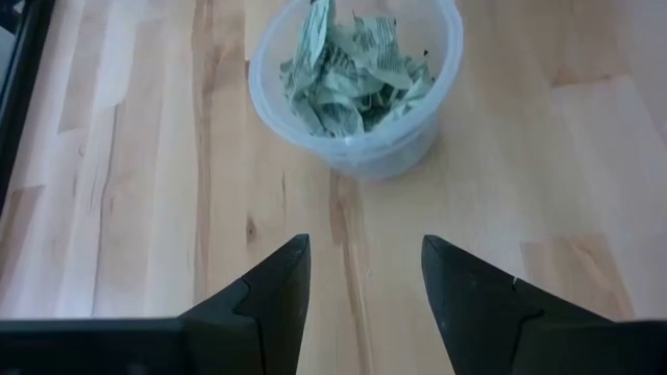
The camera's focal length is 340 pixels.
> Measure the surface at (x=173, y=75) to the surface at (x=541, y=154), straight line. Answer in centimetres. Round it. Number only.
32
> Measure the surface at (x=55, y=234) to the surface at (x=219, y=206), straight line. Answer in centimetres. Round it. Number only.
17
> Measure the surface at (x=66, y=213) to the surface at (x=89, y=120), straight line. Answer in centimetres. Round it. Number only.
10
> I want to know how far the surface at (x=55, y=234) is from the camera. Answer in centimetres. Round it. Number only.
30
